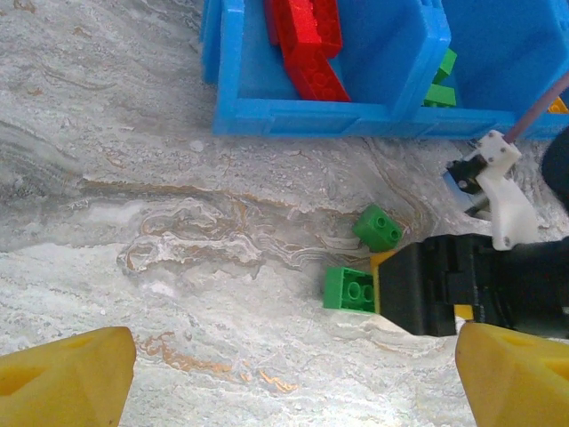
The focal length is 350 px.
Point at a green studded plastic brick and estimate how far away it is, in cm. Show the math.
Position in the image: (376, 229)
Opposite edges: (365, 243), (390, 218)
Apparent size = √((390 − 365)² + (243 − 218)²) = 35 px
Actual size ≈ 3.1 cm
Distance from the camera = focal length × actual size ÷ apparent size = 350 × 3.1 ÷ 35 = 31.0 cm
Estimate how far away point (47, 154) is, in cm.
24.6
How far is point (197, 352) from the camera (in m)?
0.249
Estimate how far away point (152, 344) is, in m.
0.240
